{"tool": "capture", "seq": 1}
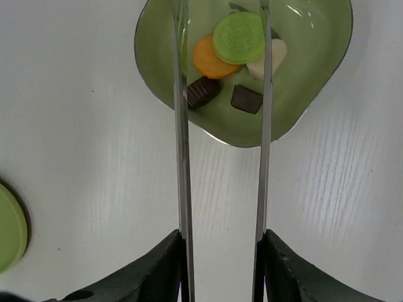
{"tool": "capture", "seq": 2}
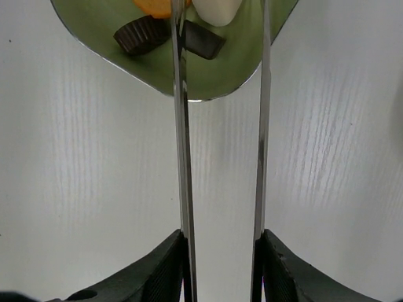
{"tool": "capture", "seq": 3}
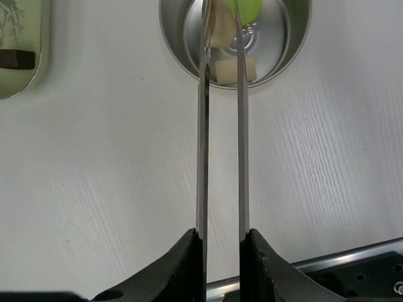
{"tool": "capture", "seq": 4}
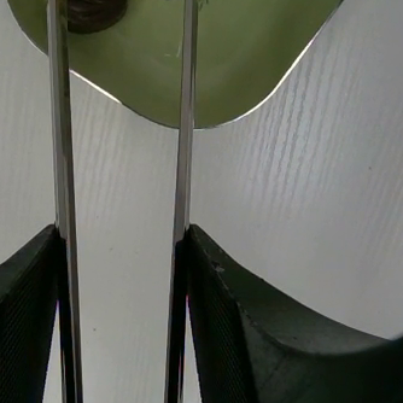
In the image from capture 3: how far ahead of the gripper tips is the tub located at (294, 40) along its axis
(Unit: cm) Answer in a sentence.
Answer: The fingertips would draw level with the tub located at (294, 40) after a forward move of 18.9 centimetres.
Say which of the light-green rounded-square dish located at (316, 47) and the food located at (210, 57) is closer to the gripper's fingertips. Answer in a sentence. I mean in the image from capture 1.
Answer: When the light-green rounded-square dish located at (316, 47) and the food located at (210, 57) are compared by distance to the fingertips, the closer is the food.
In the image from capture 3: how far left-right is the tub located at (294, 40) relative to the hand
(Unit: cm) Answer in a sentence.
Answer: Measured left/right from the fingertips, the tub located at (294, 40) sits 6.0 centimetres right.
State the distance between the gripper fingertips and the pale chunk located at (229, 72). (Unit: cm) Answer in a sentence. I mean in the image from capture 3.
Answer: The gap from the gripper tips to the pale chunk located at (229, 72) is around 17.8 centimetres.
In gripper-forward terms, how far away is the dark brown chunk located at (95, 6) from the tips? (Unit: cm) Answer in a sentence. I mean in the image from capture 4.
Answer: Along where the gripper points, the separation between its tips and the dark brown chunk located at (95, 6) is 12.7 centimetres.
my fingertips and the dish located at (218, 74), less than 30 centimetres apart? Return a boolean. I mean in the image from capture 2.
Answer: true
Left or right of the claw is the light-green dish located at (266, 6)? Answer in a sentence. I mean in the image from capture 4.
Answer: To line up with the light-green dish located at (266, 6), the gripper must shift right.
